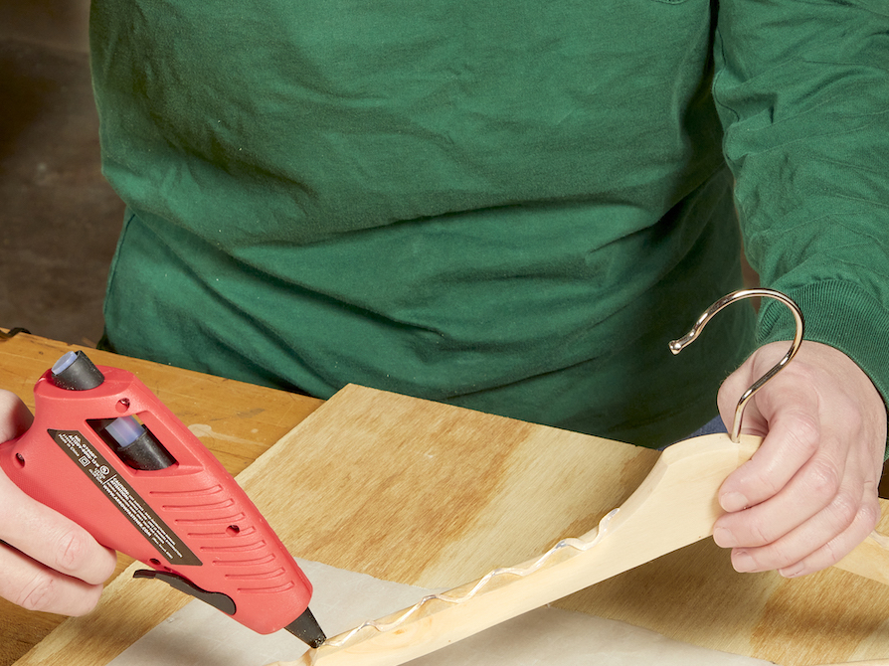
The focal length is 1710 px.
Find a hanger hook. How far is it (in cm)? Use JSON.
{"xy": [773, 370], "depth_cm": 65.1}
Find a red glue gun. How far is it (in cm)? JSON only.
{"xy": [155, 495], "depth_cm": 63.9}
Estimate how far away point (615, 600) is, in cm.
75.2
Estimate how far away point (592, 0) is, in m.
0.829
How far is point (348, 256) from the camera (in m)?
0.900
